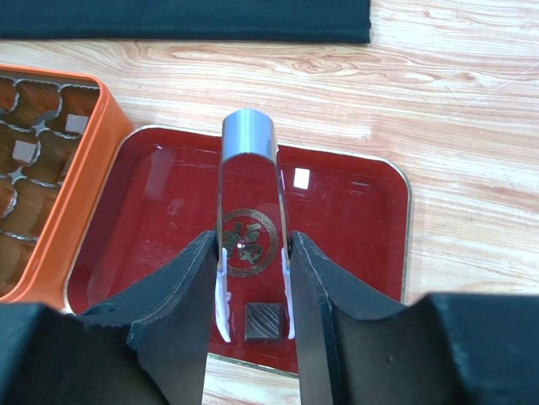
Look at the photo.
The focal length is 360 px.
For someone being photographed and looking back at this camera, is the orange box @ (x=5, y=162) on their right or left?
1. left
2. right
Answer: 2.
If a grasp were aimed at the exact centre of this view, on which side of the gripper would the orange box @ (x=5, y=162) be, right or left?
1. right
2. left
Answer: 2.
